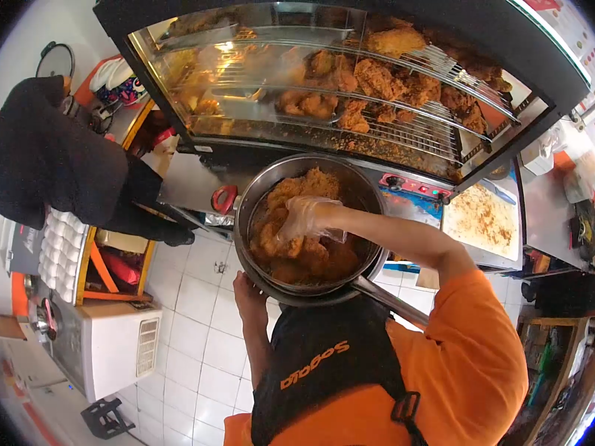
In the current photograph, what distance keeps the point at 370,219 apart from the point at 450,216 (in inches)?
18.41

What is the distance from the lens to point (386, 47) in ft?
0.904

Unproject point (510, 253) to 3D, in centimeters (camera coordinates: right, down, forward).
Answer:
(85.8, 12.3, 60.4)

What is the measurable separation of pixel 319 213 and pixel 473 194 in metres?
0.685

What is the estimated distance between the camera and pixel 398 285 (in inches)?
57.80

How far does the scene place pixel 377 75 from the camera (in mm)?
370

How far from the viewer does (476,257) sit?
0.659 m

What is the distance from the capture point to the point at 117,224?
1058 millimetres

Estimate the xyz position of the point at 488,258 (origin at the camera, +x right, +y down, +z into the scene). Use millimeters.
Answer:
(732, 137, 636)

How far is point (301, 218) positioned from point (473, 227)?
663 mm

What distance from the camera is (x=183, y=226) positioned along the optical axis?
144.4 cm

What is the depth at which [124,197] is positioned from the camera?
1020mm

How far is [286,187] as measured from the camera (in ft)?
1.902

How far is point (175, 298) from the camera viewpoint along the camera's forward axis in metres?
1.485

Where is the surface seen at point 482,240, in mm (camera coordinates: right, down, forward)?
(672, 63, 625)

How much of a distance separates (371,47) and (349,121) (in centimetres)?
24.3
